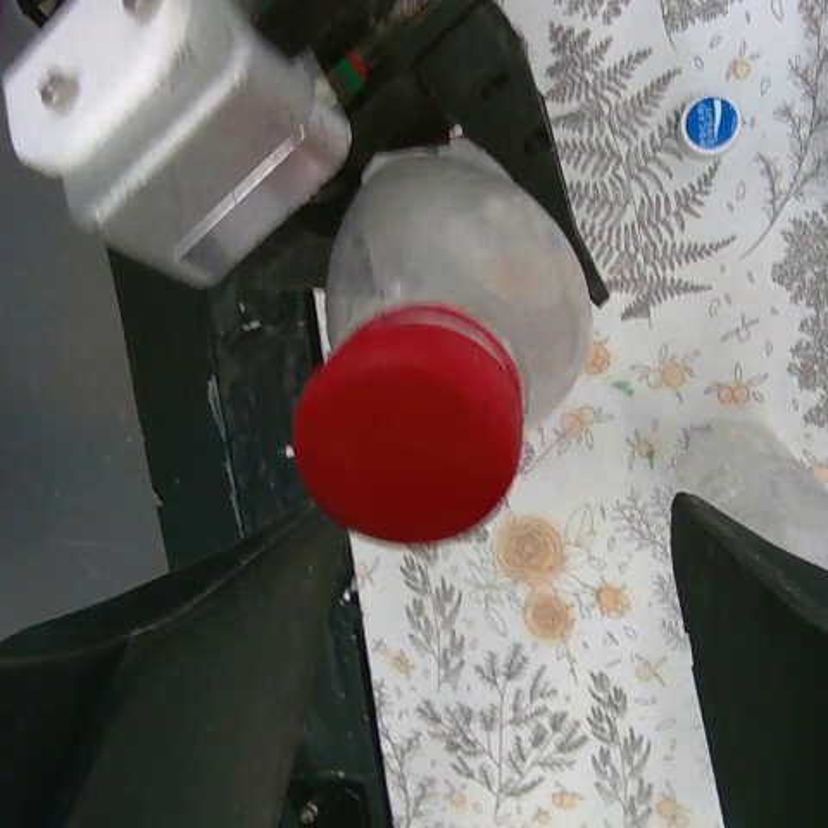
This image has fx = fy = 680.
(1) Counting objects from the left edge of the photo, would the blue bottle cap seen at x=711, y=116 be counted before the red cap seen at x=409, y=418?
Solution: no
(2) To keep the red cap seen at x=409, y=418 from colliding with the blue bottle cap seen at x=711, y=116, which sideways direction in the image should it not be moved, left or right?
Solution: right
(3) Assuming identical actual sizes, which would cover fewer pixels: the blue bottle cap seen at x=711, y=116 or the red cap seen at x=409, y=418?
Solution: the blue bottle cap
(4) For which would a laser rangefinder at the camera measure a longer light flight time: the red cap seen at x=409, y=418 or the blue bottle cap seen at x=711, y=116?
Solution: the blue bottle cap
